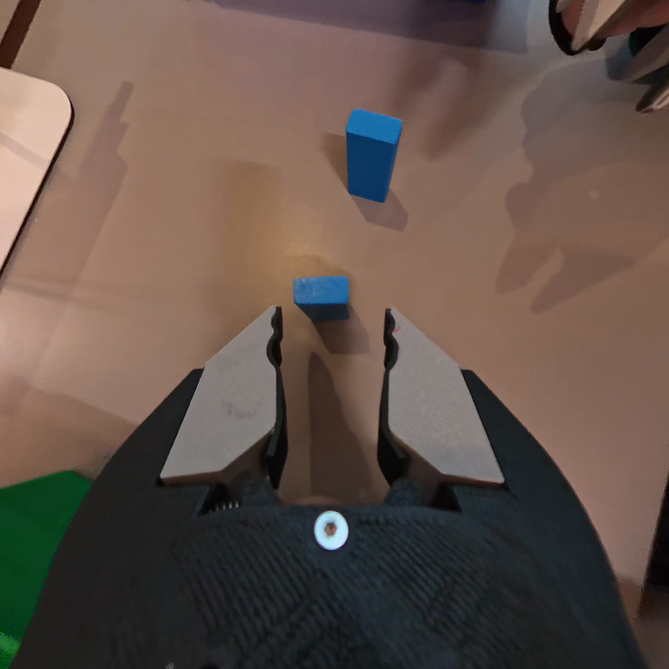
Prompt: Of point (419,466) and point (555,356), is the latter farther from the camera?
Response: yes

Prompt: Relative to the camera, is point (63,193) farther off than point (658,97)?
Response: yes

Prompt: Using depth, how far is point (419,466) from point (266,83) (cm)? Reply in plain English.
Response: Point (419,466) and point (266,83) are 29.8 centimeters apart.

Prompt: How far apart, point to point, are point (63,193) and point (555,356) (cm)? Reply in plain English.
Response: The straight-line distance between point (63,193) and point (555,356) is 40.1 centimeters.

